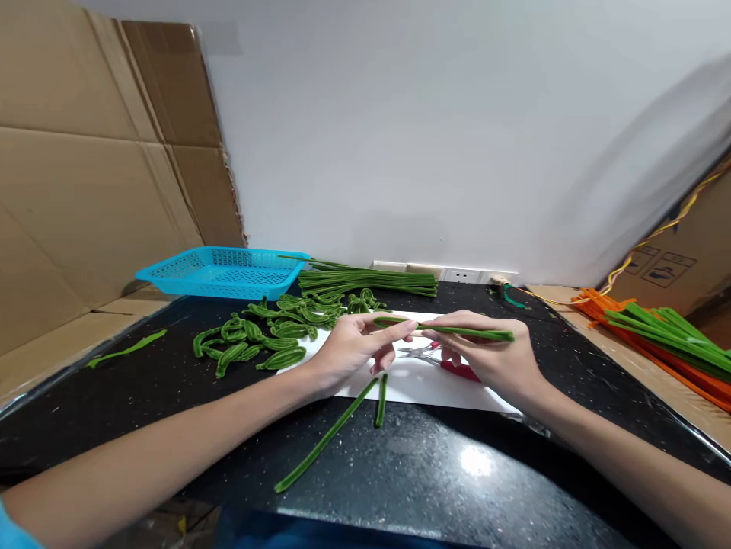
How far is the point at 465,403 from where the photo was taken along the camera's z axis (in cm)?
27.9

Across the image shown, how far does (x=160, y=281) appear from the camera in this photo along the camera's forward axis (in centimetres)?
46.2

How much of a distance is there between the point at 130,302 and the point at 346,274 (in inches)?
16.34

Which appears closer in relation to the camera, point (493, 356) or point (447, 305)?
point (493, 356)

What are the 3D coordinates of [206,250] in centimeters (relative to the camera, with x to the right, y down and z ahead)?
(-39.5, -7.9, 58.9)

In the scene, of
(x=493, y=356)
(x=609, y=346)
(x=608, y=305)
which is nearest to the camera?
(x=493, y=356)

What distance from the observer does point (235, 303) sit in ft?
1.517

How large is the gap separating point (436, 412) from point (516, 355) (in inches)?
4.96

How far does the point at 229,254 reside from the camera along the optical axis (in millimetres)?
594

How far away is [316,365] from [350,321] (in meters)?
0.074

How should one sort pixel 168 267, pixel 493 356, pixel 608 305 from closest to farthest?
pixel 493 356 → pixel 608 305 → pixel 168 267

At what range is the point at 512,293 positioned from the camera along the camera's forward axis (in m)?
0.544

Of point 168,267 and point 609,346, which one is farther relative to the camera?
point 168,267

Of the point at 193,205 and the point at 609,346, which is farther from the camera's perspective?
the point at 193,205

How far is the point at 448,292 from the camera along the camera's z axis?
1.786 ft

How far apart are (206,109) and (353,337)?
55.4 centimetres

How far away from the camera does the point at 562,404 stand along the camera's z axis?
0.697 feet

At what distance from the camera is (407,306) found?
1.582ft

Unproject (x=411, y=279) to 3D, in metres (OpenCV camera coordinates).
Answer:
(0.102, 0.014, 0.527)

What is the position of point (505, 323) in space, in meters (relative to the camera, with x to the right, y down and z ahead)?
(0.143, 0.066, 0.244)

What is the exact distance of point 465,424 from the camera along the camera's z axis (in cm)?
25.8

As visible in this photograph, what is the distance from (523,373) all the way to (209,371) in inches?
14.35

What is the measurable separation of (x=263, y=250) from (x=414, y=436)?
0.553 m
